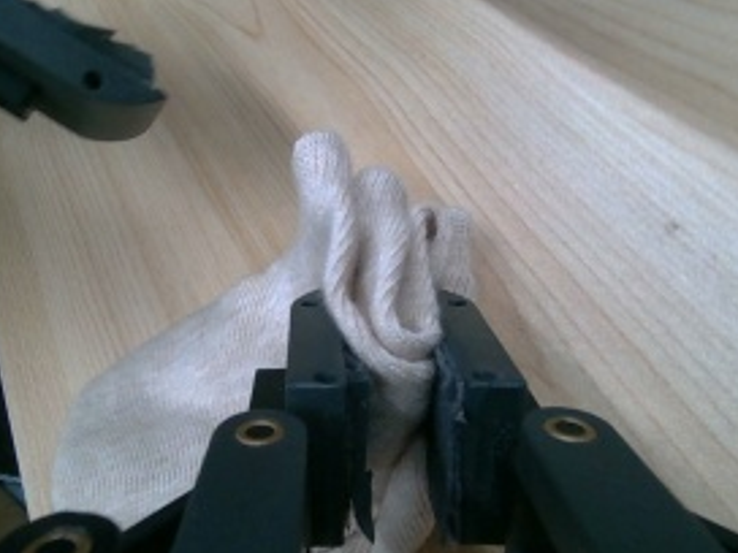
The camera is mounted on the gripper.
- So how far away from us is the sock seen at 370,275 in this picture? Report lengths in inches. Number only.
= 3.4
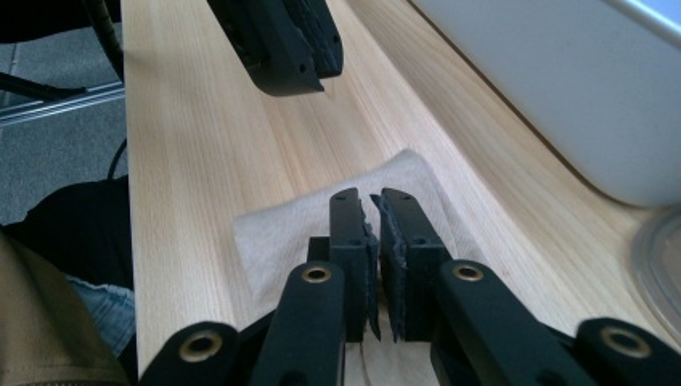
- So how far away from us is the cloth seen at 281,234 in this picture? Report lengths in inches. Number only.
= 6.3
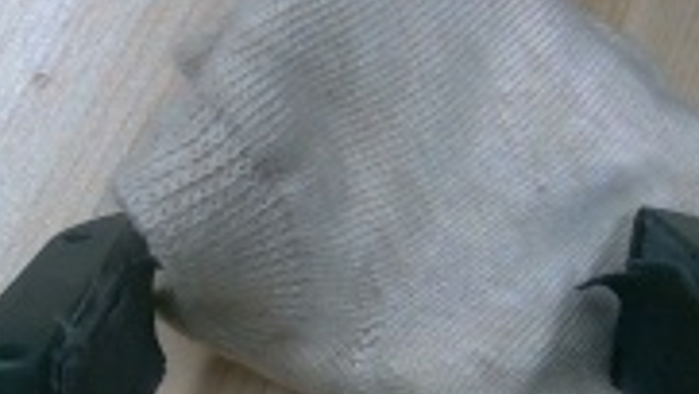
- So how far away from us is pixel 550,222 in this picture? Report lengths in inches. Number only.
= 3.5
